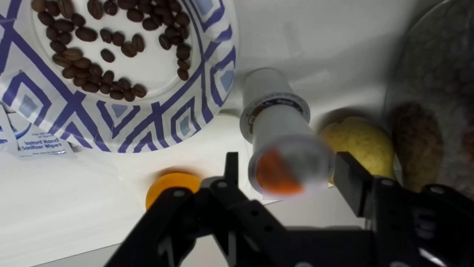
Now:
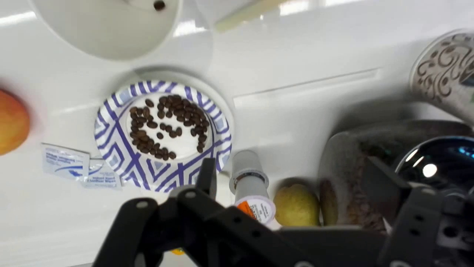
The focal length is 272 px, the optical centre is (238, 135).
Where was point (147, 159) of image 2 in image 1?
[98, 102]
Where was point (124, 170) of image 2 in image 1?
[53, 121]
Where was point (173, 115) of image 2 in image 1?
[119, 10]
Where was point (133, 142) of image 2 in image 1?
[64, 73]
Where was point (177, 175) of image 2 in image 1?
[152, 124]
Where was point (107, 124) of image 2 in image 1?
out of view
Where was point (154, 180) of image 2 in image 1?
[113, 135]
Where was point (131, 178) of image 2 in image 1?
[70, 136]
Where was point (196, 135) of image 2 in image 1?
[171, 48]
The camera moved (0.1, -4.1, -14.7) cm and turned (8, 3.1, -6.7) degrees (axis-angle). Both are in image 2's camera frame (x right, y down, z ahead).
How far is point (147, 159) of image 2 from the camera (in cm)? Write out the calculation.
Match in image 1: (98, 102)
Lens distortion: small
Without the rotation = (98, 102) rotated by (-8, -3.1, 6.7) degrees = (83, 122)
Parallax in x = 83 − 147 = -64 px
Pixels from centre = 83 − 238 = -155 px
Depth = (focal length × move right − pixels from centre × move ahead) ÷ parallax = (272 × 0.1 − (-155) × (-14.7)) ÷ (-64) = (27.2 − 2278.5) ÷ (-64) = -2251.3 ÷ (-64) = 35.2 cm
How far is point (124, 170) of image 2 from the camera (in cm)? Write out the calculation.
Match in image 1: (53, 121)
Lens distortion: small
Without the rotation = (53, 121) rotated by (-8, -3.1, 6.7) degrees = (32, 136)
Parallax in x = 32 − 124 = -92 px
Pixels from centre = 32 − 238 = -206 px
Depth = (focal length × move right − pixels from centre × move ahead) ÷ parallax = (272 × 0.1 − (-206) × (-14.7)) ÷ (-92) = (27.2 − 3028.2) ÷ (-92) = -3001 ÷ (-92) = 32.6 cm
